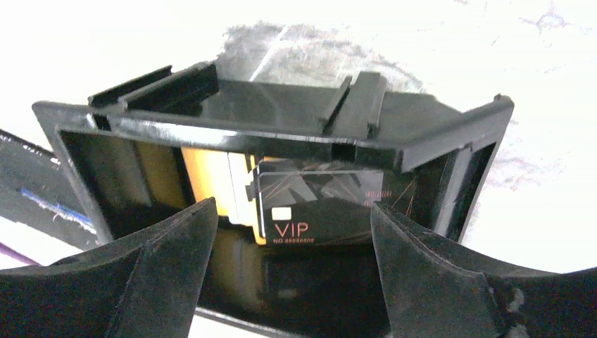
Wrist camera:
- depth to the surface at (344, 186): 16 centimeters
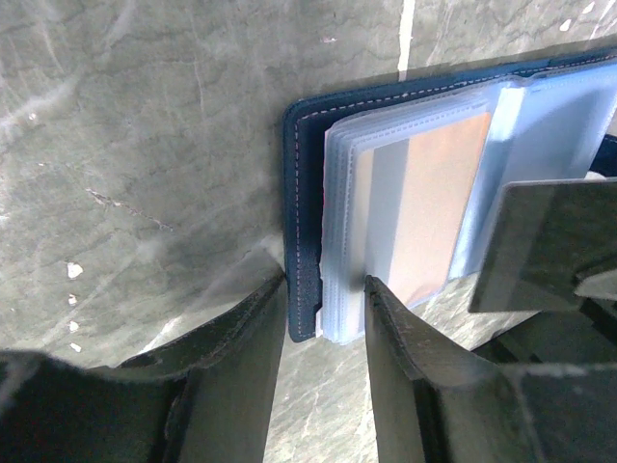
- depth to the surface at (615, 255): 16 centimeters
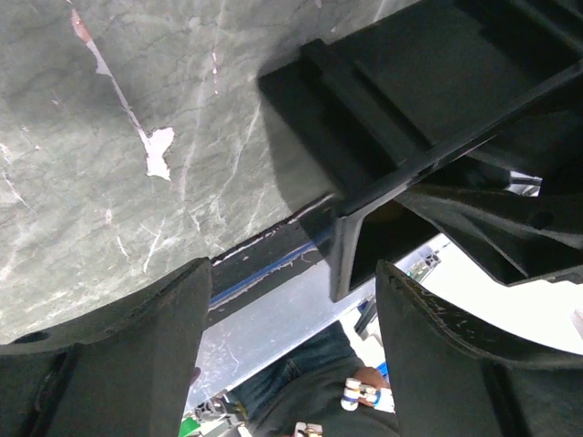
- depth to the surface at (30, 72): 12 centimeters
